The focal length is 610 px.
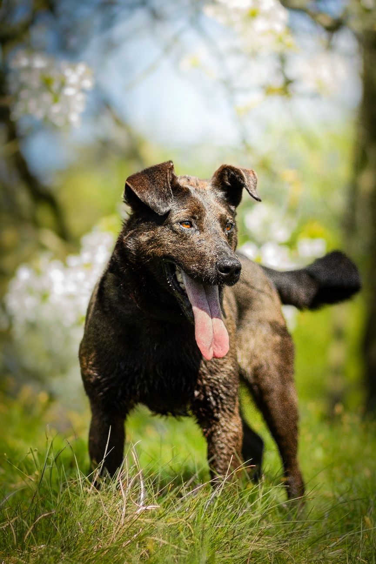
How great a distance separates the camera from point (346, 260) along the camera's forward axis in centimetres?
459

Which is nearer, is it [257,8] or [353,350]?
[257,8]

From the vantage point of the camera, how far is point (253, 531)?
2910 mm

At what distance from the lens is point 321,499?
163 inches

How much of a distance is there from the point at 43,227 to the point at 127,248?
7.43 m

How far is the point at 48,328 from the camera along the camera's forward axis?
7516 millimetres

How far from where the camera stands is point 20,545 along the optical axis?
2600mm

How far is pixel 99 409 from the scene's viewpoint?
140 inches

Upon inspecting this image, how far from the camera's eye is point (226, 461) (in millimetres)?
3523

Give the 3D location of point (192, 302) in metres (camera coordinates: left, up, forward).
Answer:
(-0.02, -0.11, 3.20)

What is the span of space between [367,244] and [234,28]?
493 centimetres

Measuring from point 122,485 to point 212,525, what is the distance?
543 millimetres

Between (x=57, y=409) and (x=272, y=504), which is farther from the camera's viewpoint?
(x=57, y=409)

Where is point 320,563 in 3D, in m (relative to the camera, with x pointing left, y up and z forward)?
(-0.63, -1.33, 2.87)

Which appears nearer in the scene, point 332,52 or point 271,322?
point 271,322

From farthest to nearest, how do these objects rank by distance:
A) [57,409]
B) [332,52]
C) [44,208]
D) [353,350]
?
1. [353,350]
2. [44,208]
3. [57,409]
4. [332,52]

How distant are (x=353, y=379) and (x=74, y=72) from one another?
44.8 ft

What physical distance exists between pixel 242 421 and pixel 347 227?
18.6 feet

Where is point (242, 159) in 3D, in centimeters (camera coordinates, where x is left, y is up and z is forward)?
(-50, 113, 559)

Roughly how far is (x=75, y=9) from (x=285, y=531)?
286 inches

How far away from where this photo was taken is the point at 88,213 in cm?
1191

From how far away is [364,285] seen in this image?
9.34 m

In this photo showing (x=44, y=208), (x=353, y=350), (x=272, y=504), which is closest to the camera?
(x=272, y=504)
